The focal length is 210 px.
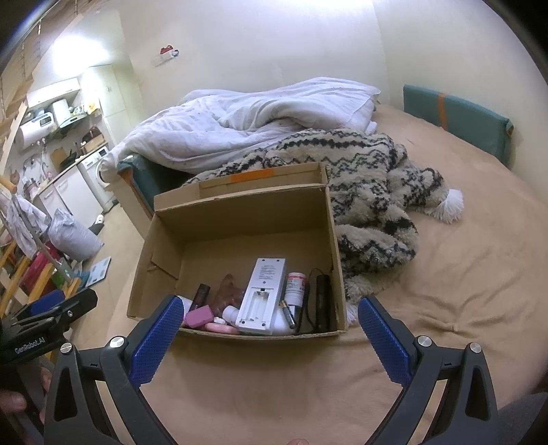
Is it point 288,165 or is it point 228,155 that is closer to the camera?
point 288,165

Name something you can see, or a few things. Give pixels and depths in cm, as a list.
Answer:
- corrugated cardboard box [239,219]: 33.9 cm
- black tube [322,301]: 27.6 cm
- shaggy zigzag blanket [370,178]: 37.3 cm
- pink block [198,316]: 28.7 cm
- white remote [261,287]: 28.4 cm
- tan bedsheet [445,274]: 25.7 cm

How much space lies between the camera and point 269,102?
0.66 m

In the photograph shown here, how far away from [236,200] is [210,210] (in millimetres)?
50

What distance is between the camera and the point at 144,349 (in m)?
0.06

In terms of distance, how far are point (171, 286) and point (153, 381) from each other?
0.18 m

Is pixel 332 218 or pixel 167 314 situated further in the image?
pixel 332 218

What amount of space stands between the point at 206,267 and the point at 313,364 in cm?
24.3

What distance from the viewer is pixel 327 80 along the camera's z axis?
1.02 metres

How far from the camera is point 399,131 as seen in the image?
2.592ft

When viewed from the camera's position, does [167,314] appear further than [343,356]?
No

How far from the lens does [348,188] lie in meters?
0.39

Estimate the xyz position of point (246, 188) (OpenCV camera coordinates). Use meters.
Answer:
(-0.059, -0.111, 0.467)

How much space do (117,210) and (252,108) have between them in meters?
2.38

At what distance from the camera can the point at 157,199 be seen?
0.34 m

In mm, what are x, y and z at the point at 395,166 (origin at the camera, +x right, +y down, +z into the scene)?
(295, -172, 428)

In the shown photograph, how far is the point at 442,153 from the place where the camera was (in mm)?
571

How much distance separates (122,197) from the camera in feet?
2.84
